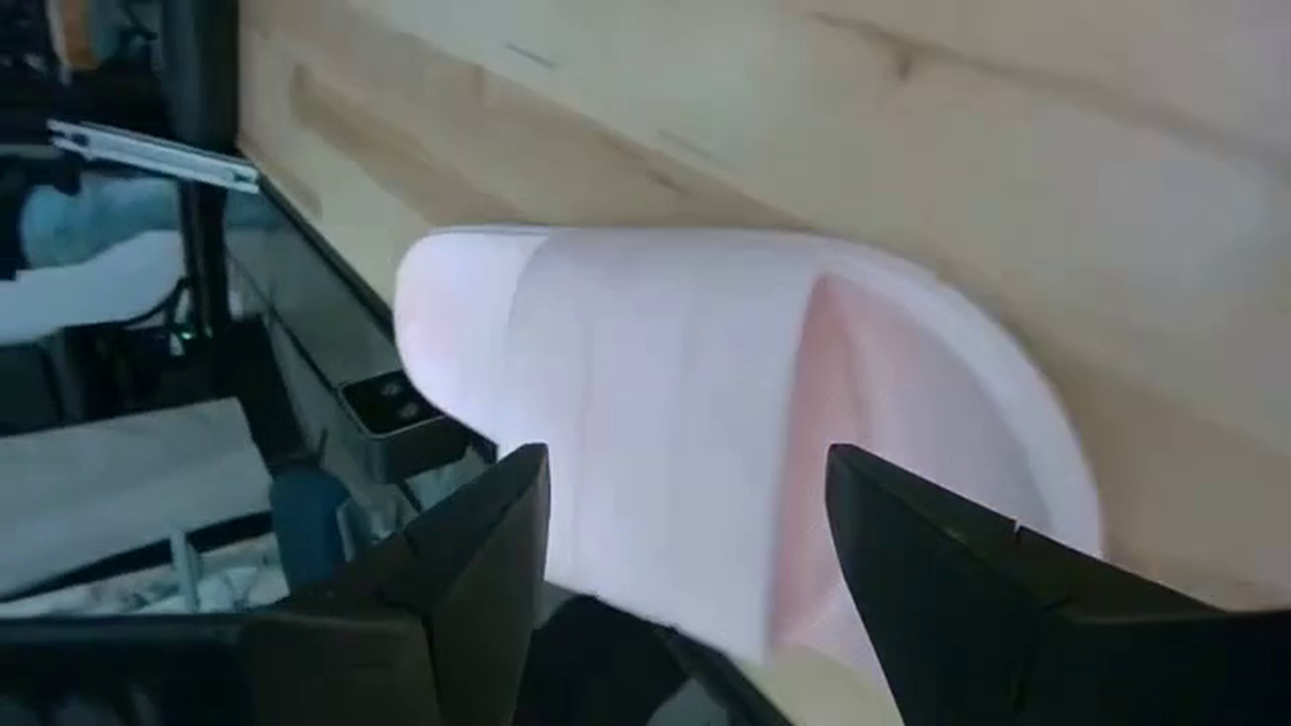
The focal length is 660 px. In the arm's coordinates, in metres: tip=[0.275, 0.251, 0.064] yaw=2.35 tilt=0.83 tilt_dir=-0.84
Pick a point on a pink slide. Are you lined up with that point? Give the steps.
Pink slide: at (678, 351)
Going straight down, the gripper lands at: (875, 388)
Gap right in the picture ≈ -0.033 m
Gap up in the picture ≈ 0.007 m
Picture right, in the arm's axes = (cos(yaw), sin(yaw)) = (cos(2.35), sin(2.35)) = (-0.703, 0.711)
Picture up, in the arm's axes = (-sin(yaw), cos(yaw)) = (-0.711, -0.703)
Move = gap right · picture right + gap up · picture up = -0.033 · (-0.703, 0.711) + 0.007 · (-0.711, -0.703) = (0.018, -0.028) m
Target = tip + move = (0.275, 0.251) + (0.018, -0.028) = (0.293, 0.223) m
Length of the move = √(0.018² + (-0.028)²) = 0.033 m
Lined up (within 0.02 m)? 0.033 ≥ 0.02, so no
